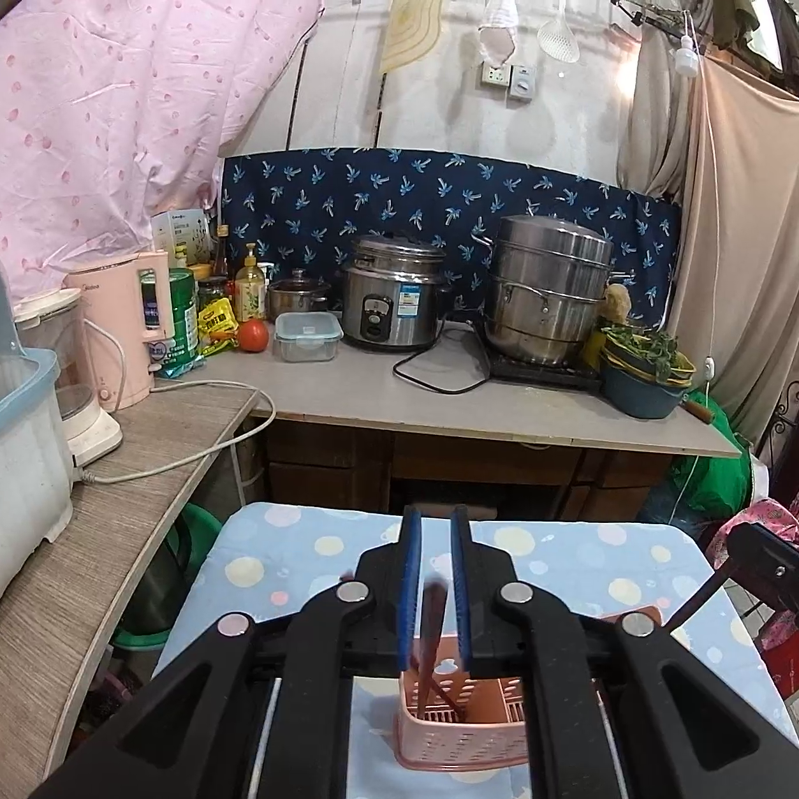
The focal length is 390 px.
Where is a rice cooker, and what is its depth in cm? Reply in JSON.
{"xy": [394, 286], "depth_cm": 84.4}
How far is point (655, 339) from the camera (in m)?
0.734
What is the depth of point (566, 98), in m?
0.928
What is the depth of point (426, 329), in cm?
93.8
